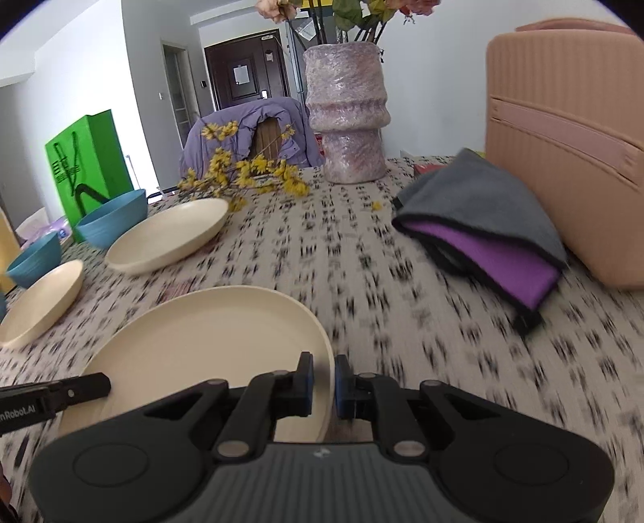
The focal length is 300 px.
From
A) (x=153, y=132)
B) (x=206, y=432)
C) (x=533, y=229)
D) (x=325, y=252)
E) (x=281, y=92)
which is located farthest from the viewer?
(x=281, y=92)

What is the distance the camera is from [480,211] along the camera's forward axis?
234 millimetres

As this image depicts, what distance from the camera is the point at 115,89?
186.3 cm

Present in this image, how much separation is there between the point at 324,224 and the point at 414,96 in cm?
107.7

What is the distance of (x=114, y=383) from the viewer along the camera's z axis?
16.4cm

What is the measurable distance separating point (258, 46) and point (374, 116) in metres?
4.79

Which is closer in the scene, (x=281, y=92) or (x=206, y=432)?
(x=206, y=432)

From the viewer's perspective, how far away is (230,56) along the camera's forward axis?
3505 millimetres

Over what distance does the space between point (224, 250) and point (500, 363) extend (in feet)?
1.05

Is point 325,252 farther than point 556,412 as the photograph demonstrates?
Yes

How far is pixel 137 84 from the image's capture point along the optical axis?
1964 millimetres

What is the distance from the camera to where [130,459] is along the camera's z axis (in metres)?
0.04

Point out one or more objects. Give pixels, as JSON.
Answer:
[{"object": "tall pink ribbed case", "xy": [564, 141]}]

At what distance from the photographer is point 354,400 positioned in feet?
0.30

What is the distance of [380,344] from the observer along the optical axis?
0.667 ft

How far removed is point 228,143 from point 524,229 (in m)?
1.17

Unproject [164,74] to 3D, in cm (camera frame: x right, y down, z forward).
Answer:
(-184.1, -250.3, 242.5)

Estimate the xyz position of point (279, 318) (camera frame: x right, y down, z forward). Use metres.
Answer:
(-0.028, 0.017, 0.188)
